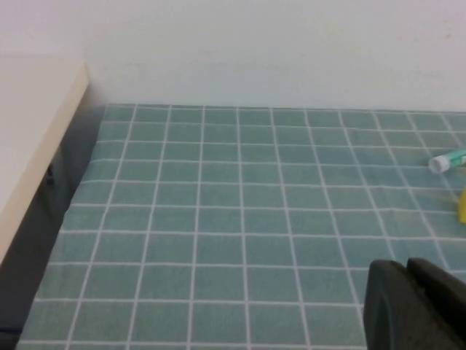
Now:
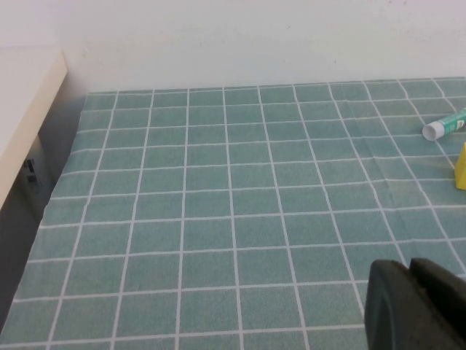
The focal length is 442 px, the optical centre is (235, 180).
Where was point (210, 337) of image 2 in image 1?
[219, 348]
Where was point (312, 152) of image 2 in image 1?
[321, 177]
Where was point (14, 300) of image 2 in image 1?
[36, 299]
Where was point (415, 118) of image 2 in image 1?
[422, 150]
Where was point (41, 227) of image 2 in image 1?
[62, 231]
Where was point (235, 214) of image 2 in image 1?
[246, 231]
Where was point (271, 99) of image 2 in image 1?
[283, 122]
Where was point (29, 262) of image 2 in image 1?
[50, 264]
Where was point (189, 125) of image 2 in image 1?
[204, 142]
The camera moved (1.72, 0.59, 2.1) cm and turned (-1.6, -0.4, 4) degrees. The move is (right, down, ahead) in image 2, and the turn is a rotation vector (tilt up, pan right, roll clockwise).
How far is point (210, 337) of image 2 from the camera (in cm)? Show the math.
Match in image 1: (219, 348)
Lens distortion: small
Corrected for the turn = (219, 348) rotated by (1.6, 0.4, -4) degrees = (233, 335)
Disparity in x = 233 - 210 = 23 px
Pixels from centre = 233 - 235 = -2 px
Depth = (focal length * move right - pixels from centre * move ahead) / disparity = (442 * 1.72 - (-2) * 2.1) / 23 = (760.24 - (-4.2)) / 23 = 764.44 / 23 = 33.2 cm
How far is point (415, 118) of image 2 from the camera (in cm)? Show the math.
Match in image 1: (422, 150)
Lens distortion: small
Corrected for the turn = (422, 150) rotated by (1.6, 0.4, -4) degrees = (423, 124)
Disparity in x = 423 - 415 = 8 px, too small to triangulate
Estimated depth ~ 54.4 cm
